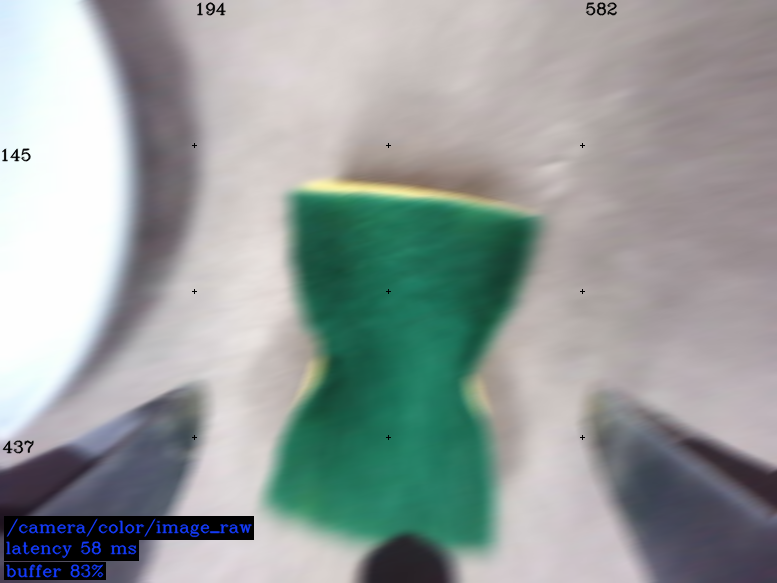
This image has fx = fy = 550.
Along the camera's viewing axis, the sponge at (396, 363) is 149 millimetres out.
